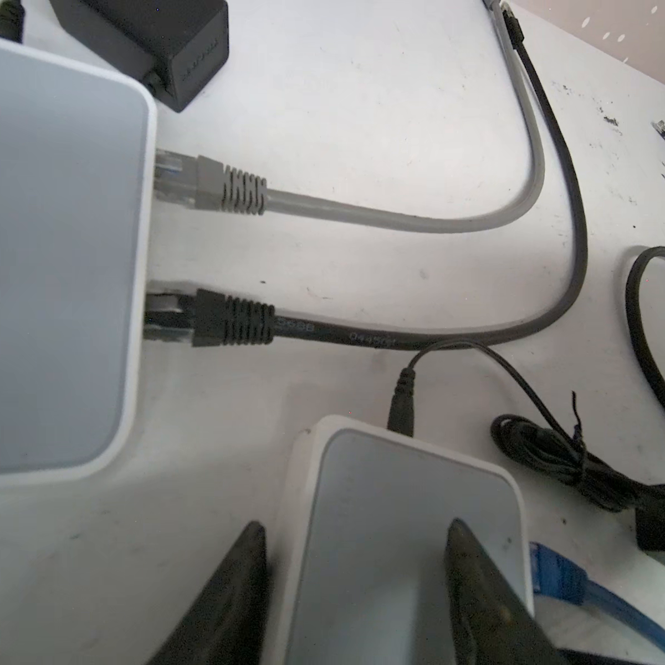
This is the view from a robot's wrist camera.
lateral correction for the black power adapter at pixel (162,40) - left
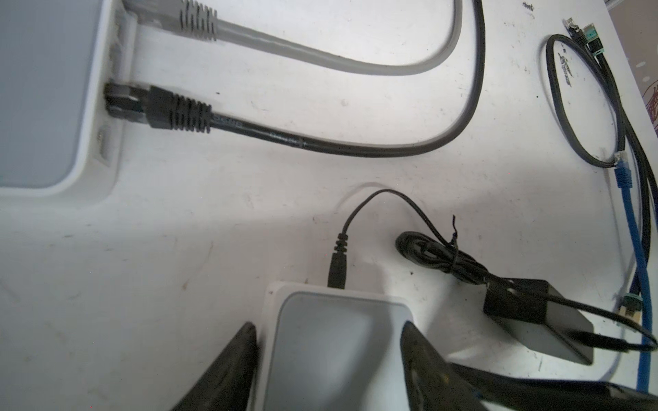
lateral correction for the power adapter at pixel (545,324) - right
